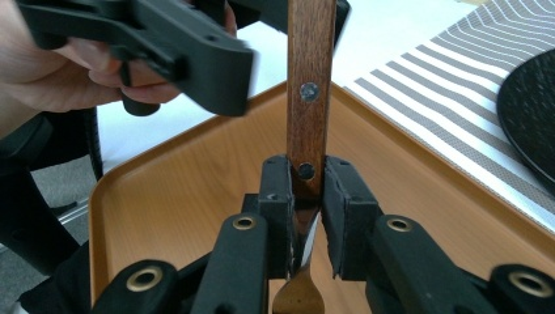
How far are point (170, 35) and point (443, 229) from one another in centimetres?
19.6

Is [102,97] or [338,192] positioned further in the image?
[102,97]

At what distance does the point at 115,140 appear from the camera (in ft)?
1.117

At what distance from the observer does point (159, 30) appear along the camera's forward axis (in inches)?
3.22

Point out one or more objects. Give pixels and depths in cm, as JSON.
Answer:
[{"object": "fork", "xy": [310, 64], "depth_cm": 7.9}]

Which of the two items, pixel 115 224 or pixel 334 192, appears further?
pixel 115 224

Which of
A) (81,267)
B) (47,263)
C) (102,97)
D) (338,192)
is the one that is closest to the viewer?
(338,192)

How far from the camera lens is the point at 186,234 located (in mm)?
229

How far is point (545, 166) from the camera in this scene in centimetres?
18.4

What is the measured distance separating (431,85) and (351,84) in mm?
80

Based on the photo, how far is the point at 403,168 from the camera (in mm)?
227

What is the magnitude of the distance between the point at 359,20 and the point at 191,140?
300 mm

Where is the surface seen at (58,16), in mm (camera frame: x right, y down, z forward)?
(-72, -46, 93)

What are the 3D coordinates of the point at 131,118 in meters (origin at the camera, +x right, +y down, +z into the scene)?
(-0.187, -0.050, 0.365)

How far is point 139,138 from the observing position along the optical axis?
0.334 m

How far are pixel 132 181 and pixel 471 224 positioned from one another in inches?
11.43

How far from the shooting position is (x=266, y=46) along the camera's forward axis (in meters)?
0.424

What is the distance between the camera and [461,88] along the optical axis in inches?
10.90
